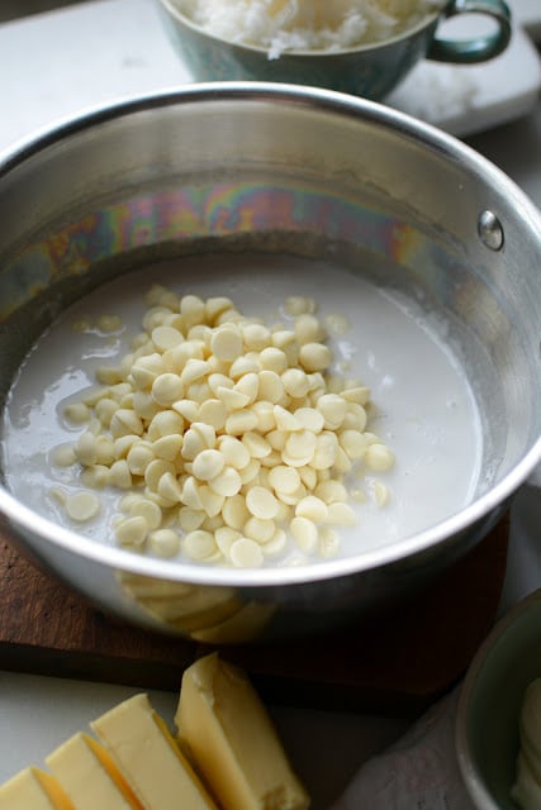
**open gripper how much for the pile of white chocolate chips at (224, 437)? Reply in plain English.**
The true width of the pile of white chocolate chips at (224, 437) is 3.7 inches.

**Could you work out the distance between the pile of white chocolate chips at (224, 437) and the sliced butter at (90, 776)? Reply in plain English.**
Taking depth into account, the pile of white chocolate chips at (224, 437) and the sliced butter at (90, 776) are 5.2 inches apart.

